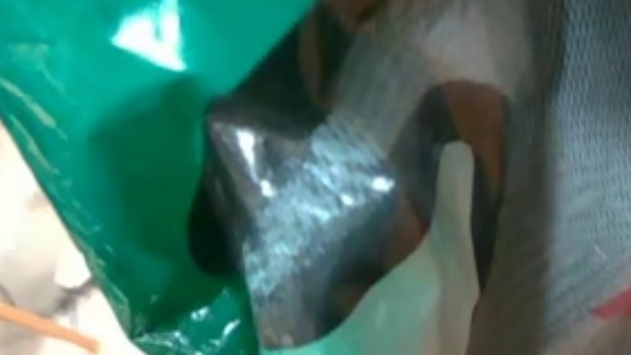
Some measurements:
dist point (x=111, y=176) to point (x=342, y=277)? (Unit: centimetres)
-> 2.6 centimetres
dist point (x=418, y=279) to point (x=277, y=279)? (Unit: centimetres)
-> 1.3 centimetres
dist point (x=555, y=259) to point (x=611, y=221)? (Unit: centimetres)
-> 0.7 centimetres
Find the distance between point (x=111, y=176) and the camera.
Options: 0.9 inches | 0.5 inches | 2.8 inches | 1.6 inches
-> 2.8 inches
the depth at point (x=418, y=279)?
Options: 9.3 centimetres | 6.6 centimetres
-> 6.6 centimetres
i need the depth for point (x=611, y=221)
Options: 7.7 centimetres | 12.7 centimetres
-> 7.7 centimetres
